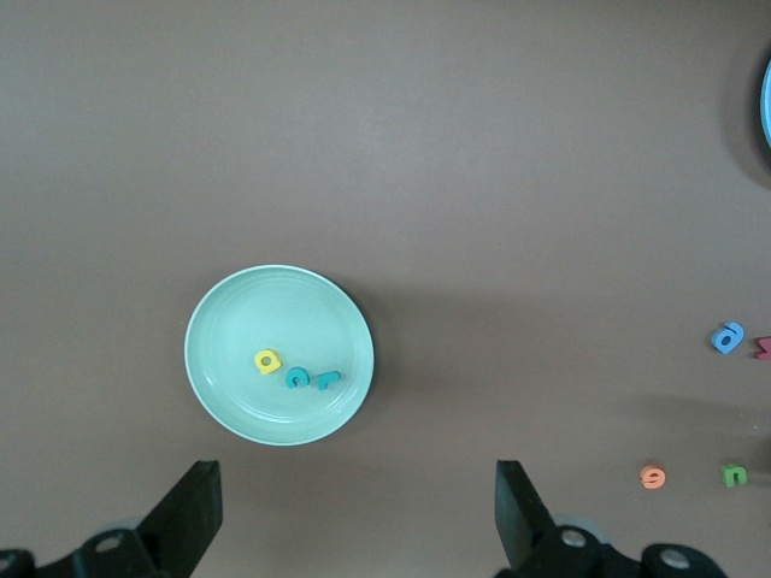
Is the closest approach of the TCP's axis to the round pale green plate at (x=284, y=310) within 49 millimetres? Yes or no?
No.
How far forward of the tool tip is the round pale green plate at (x=284, y=310), along the tool axis?
339 millimetres.
